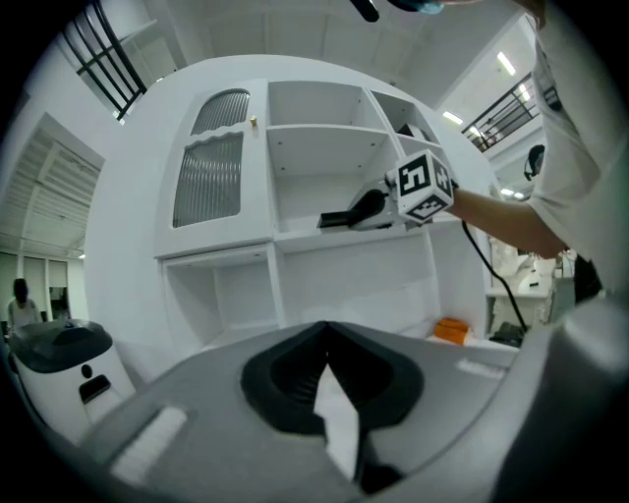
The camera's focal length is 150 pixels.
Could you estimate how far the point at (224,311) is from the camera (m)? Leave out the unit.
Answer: 0.456
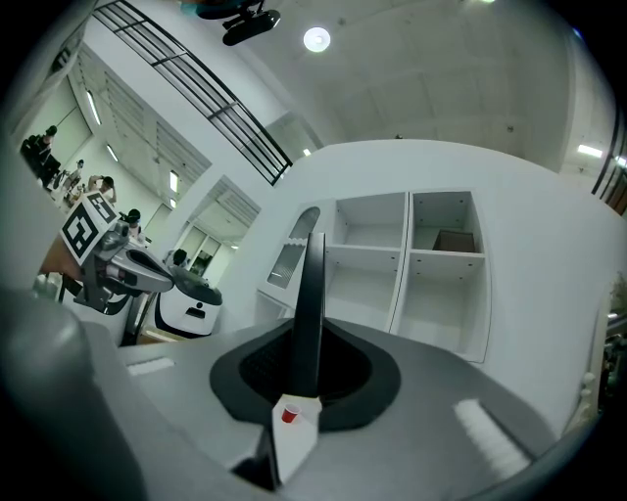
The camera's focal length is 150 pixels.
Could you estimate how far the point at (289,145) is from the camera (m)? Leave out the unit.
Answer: 3.702
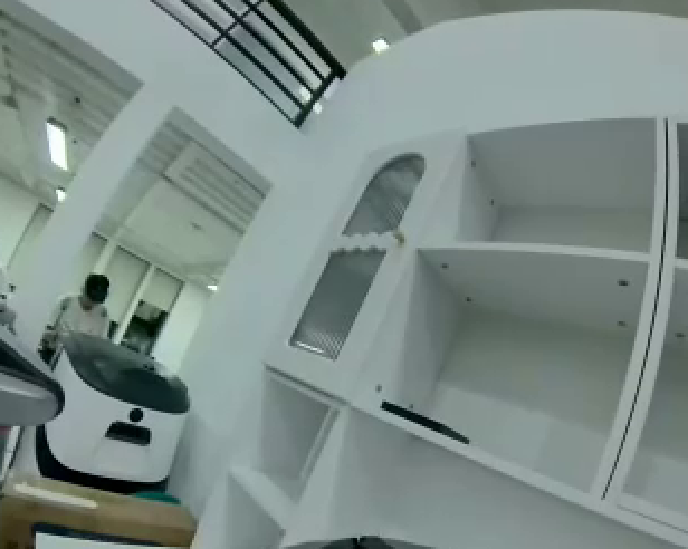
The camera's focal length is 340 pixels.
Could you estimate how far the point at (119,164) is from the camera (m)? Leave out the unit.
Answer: 1.750
